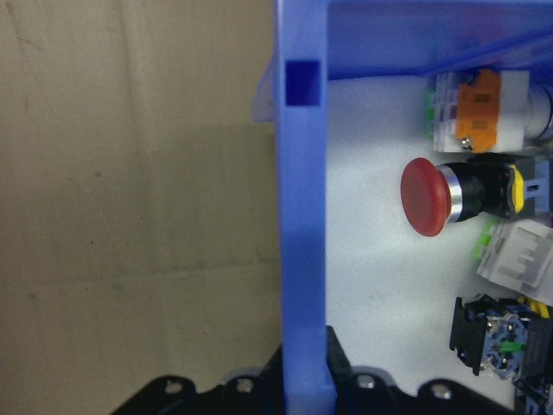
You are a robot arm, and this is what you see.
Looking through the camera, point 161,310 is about 11.7 in away.
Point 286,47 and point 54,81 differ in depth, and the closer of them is point 286,47.
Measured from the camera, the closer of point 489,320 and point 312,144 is point 312,144.
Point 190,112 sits 10.8 in from the camera.
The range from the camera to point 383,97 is 10.0 in.
